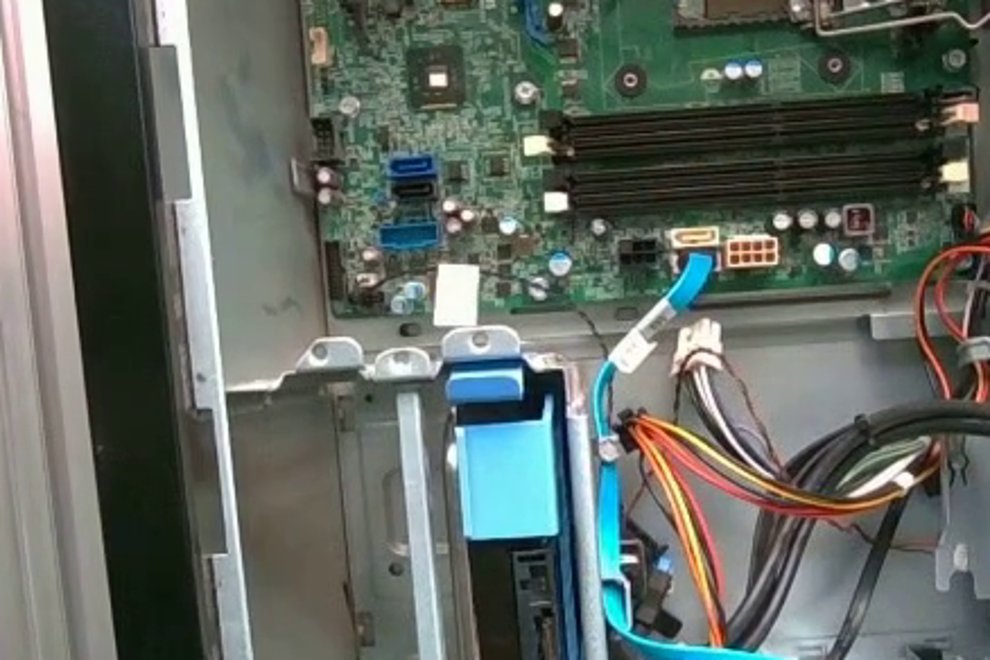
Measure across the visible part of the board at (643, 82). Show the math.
Actual size ≈ 24.8 cm
Endpoints: (310, 91), (968, 74)
Size in the image = √((968 - 310)² + (91 - 74)²) = 658 px
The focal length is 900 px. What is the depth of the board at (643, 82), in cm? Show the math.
Distance = focal length · actual size / size in the image = 900 · 24.8 / 658 = 33.9 cm
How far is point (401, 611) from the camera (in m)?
0.37
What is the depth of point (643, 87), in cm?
33.5
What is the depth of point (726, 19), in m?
0.33
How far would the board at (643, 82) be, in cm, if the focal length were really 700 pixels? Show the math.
Distance = focal length · actual size / size in the image = 700 · 24.8 / 658 = 26.4 cm
